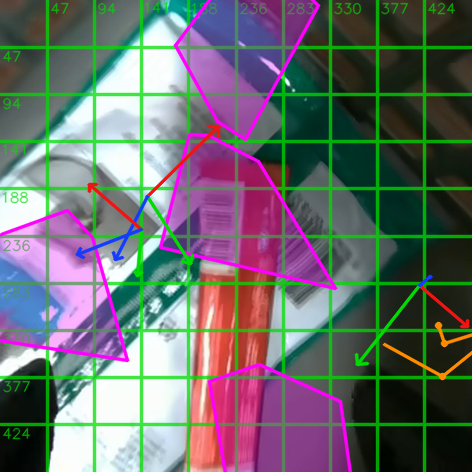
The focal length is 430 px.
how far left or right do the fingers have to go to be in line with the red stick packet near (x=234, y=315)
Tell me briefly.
Something like 1.0 centimeters to the right.
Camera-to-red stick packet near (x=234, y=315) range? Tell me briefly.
Roughly 15.9 centimeters.
